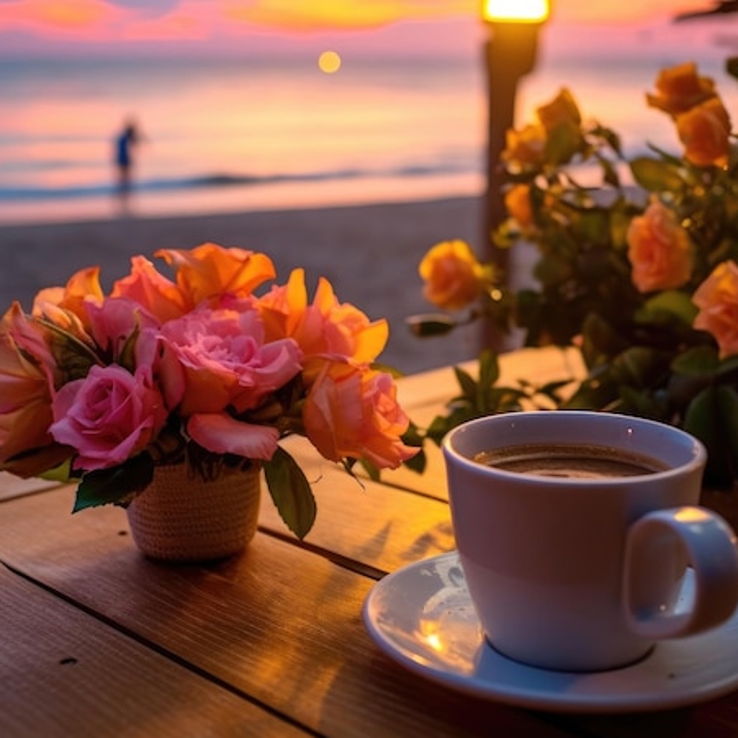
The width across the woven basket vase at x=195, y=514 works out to 6.0 cm.
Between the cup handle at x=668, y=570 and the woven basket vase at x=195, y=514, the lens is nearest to the cup handle.
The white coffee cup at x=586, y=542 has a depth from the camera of 63.7 cm.
